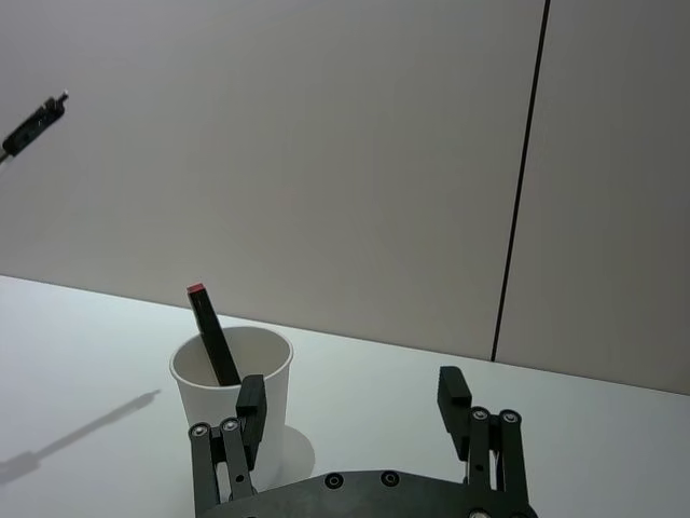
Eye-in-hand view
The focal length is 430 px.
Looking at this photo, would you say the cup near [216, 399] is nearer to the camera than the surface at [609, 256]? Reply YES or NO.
YES
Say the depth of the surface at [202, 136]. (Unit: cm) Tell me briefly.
Its depth is about 53.5 cm.
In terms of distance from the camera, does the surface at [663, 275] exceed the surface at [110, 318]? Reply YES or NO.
NO
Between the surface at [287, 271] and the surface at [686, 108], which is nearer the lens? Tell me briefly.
I'd say the surface at [686, 108].
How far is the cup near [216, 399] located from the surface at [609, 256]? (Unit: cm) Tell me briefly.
Best guess: 41.0 cm.
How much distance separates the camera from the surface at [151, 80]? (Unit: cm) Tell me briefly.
About 52.7 cm from the camera.
